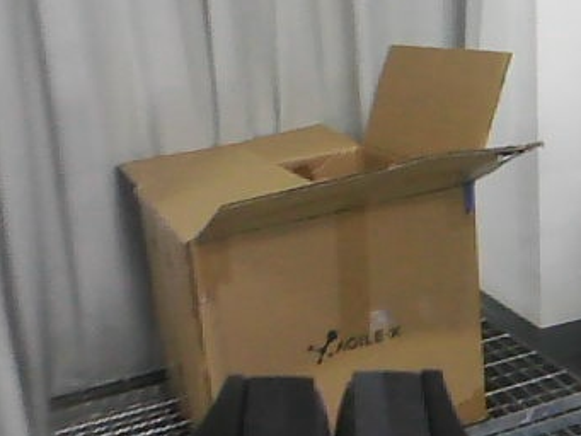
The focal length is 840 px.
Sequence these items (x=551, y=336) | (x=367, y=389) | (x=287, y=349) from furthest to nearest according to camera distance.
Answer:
(x=551, y=336)
(x=287, y=349)
(x=367, y=389)

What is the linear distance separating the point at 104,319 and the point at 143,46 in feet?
2.016

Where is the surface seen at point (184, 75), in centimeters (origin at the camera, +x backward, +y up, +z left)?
(-183.5, 30.9, 22.8)

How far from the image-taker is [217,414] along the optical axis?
0.103 m

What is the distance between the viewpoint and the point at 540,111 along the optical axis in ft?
6.316

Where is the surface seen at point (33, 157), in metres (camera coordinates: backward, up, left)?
(-1.769, 0.125, 0.530)

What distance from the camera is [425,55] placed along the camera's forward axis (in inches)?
63.60

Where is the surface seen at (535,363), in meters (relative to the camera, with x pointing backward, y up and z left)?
(-1.696, -0.298, -0.501)

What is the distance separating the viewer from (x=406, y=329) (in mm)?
1405

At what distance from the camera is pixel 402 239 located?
4.470ft

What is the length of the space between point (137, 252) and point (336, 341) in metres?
0.696

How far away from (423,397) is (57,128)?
1767 millimetres

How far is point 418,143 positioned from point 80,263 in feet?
2.625

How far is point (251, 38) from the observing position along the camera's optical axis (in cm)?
185.5

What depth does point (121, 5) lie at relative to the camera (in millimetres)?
1758

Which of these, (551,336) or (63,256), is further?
(551,336)

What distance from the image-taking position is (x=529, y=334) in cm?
211.3

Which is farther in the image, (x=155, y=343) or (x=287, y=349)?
(x=155, y=343)

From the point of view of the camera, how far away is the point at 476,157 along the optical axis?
3.906ft

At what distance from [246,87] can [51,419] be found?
81.5 cm

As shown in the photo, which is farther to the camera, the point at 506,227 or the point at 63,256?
the point at 506,227

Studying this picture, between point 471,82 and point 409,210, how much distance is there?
0.273 m

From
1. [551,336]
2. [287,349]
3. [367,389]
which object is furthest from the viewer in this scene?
[551,336]
